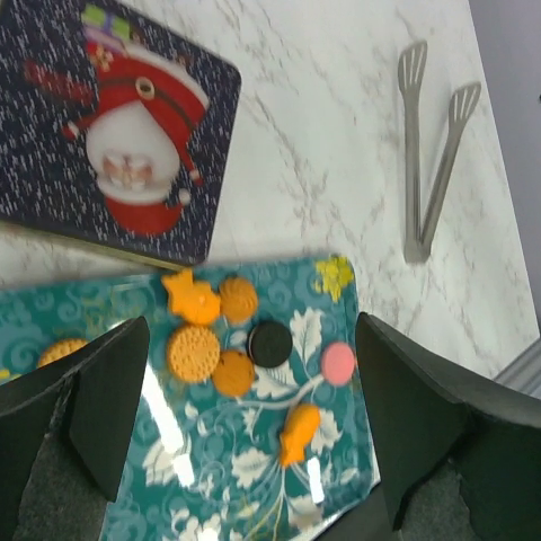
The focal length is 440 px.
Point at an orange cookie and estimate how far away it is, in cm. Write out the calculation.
Location: (194, 346)
Opposite edges: (193, 326), (193, 382)
Apparent span = 382 − 326 = 56 px
True span ≈ 4.7 cm
Distance = focal length × true span ÷ apparent span = 440 × 4.7 ÷ 56 = 36.9 cm
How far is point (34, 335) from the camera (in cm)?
31.5
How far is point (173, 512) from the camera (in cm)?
36.5
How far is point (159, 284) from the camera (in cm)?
36.8
